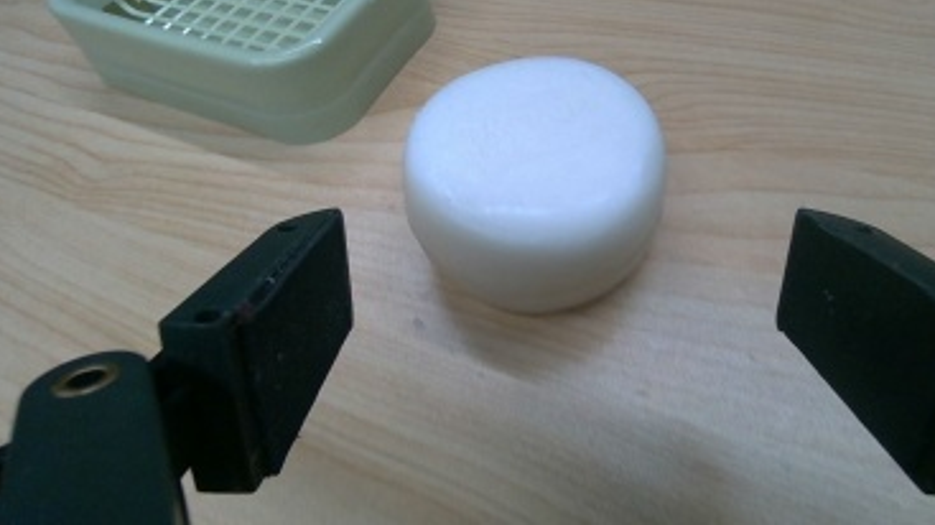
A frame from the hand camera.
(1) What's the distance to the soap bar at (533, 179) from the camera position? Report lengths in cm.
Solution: Approximately 12.5 cm.
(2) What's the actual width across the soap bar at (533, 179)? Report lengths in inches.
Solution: Approximately 2.4 in.
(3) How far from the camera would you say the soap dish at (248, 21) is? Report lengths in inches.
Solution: Approximately 8.1 in.
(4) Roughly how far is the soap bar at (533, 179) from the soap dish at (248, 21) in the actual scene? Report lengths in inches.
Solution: Approximately 5.8 in.
